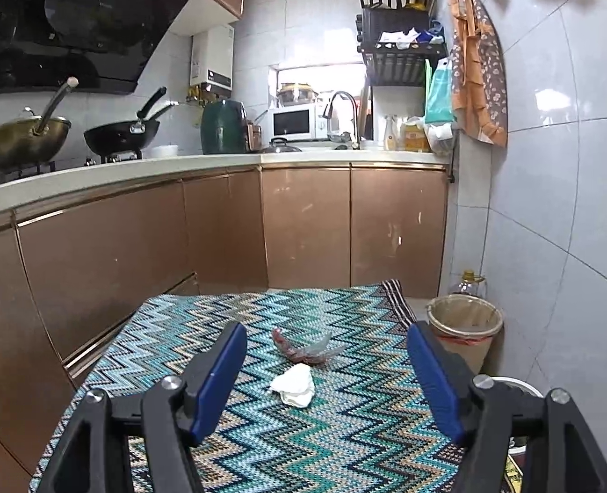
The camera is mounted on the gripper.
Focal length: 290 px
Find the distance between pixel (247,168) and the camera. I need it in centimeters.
125.6 cm
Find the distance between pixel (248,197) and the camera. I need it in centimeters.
128.8 cm
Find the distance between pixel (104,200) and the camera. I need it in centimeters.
54.9 cm
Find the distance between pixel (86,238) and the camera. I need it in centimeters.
50.3 cm
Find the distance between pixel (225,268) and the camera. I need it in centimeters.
112.9 cm
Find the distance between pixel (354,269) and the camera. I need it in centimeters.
140.4 cm
